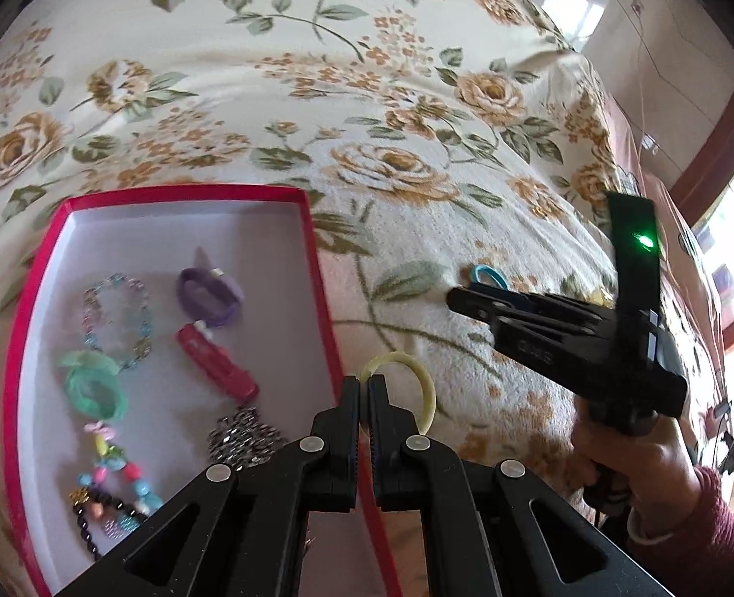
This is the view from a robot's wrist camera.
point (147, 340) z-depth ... 147 mm
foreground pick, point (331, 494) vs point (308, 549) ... point (331, 494)
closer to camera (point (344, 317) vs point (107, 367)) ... point (107, 367)
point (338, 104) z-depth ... 372 mm
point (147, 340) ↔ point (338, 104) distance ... 390 mm
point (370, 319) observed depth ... 211 mm
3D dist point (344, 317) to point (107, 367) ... 156 mm
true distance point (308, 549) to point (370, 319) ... 153 mm
